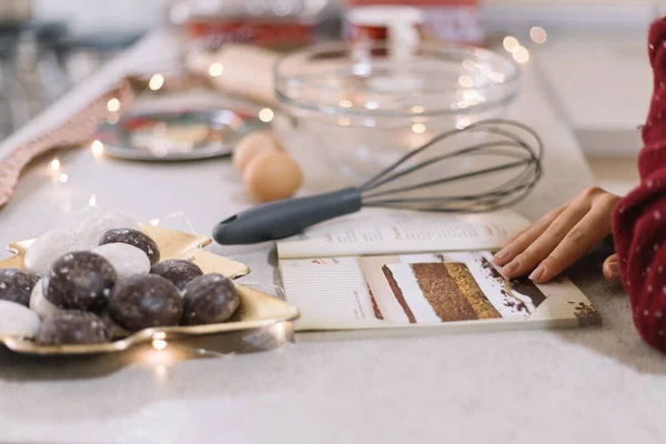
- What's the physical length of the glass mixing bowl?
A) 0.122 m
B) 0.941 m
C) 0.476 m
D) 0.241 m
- D)
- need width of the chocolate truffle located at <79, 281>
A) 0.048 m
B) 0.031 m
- A)
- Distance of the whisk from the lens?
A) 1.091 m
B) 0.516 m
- A)
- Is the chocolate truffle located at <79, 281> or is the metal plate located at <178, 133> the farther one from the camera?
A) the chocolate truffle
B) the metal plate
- B)
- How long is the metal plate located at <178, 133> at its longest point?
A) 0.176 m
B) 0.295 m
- A)
